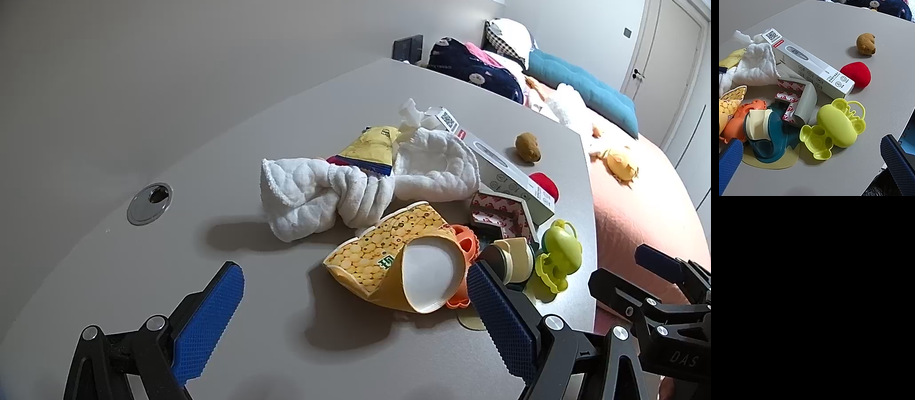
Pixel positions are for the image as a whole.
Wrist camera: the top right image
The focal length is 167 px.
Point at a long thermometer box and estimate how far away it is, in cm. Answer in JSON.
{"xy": [810, 68], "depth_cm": 23.4}
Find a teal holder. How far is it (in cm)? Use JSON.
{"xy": [767, 139], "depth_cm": 17.7}
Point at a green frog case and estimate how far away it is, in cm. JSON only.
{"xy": [834, 125], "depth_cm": 17.6}
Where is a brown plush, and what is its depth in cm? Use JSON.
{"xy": [866, 43], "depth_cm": 28.5}
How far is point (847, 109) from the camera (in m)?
0.198
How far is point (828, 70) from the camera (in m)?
0.233
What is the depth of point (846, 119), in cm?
17.7
